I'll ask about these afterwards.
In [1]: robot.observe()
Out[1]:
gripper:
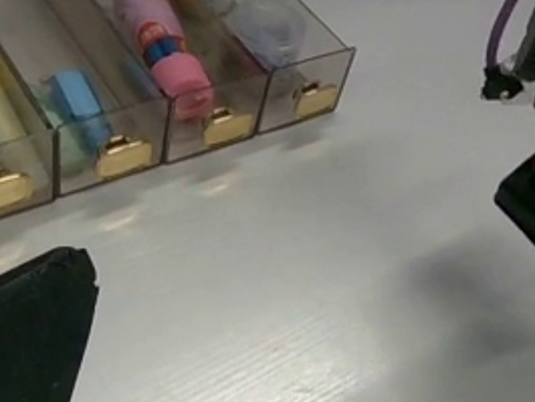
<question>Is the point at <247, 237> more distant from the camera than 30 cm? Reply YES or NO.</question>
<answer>YES.</answer>
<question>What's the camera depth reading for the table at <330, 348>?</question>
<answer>~49.5 cm.</answer>
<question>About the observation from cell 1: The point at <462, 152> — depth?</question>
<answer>~63.9 cm.</answer>
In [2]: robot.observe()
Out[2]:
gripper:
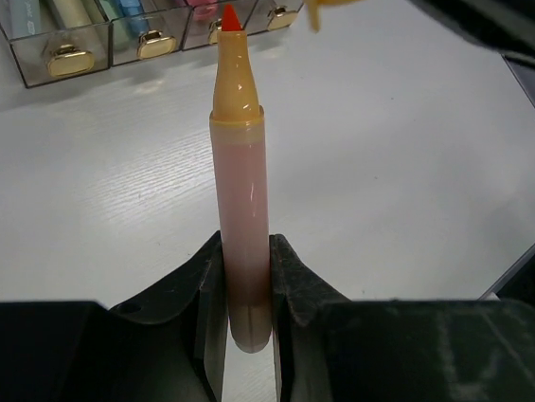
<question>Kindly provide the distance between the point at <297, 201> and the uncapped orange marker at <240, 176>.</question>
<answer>~30.7 cm.</answer>
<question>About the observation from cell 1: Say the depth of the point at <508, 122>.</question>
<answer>~67.8 cm.</answer>
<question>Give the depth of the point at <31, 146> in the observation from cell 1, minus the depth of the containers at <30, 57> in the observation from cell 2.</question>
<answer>18.7 cm.</answer>
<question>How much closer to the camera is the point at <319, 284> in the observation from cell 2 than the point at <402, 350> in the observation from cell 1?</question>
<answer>41.4 cm.</answer>
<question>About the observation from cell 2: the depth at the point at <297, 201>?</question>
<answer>~40.0 cm.</answer>
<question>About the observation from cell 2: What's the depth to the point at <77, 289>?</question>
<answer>~29.6 cm.</answer>
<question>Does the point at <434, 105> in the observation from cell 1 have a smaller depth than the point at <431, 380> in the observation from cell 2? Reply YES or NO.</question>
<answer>NO.</answer>
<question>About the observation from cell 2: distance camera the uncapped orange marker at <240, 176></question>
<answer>~9.6 cm.</answer>
